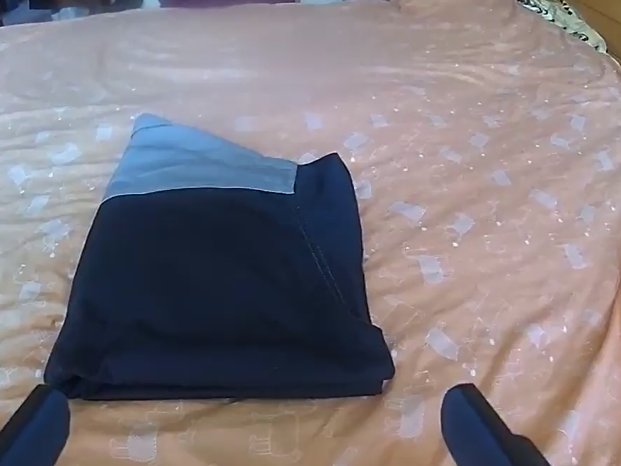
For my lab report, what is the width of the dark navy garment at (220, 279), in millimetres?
Close to 252 mm.

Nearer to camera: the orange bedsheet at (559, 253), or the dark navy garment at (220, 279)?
The dark navy garment is the nearer one.

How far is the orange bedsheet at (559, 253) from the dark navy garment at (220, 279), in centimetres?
About 37.3 cm, straight-line.

